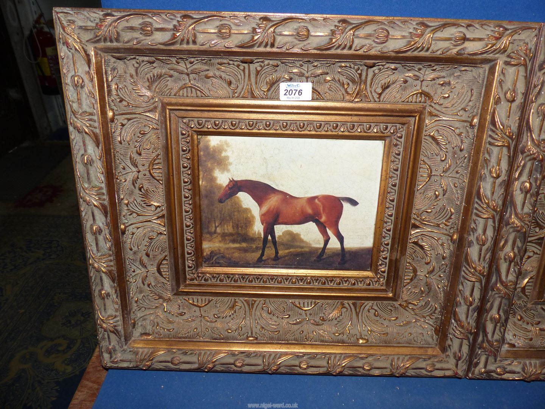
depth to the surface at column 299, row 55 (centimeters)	91.1
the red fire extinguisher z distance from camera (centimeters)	310.4
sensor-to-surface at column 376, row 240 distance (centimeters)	103.5
